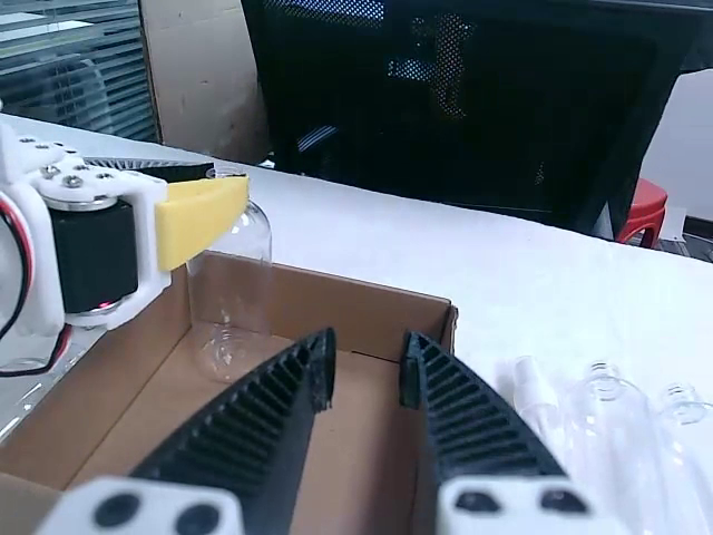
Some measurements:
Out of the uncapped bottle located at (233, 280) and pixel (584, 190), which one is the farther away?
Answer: pixel (584, 190)
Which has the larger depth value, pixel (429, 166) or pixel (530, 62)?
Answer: pixel (429, 166)
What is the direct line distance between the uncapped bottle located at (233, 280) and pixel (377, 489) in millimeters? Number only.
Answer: 137
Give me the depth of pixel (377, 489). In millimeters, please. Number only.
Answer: 265
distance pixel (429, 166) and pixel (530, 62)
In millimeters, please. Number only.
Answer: 179
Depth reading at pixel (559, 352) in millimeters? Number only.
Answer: 367
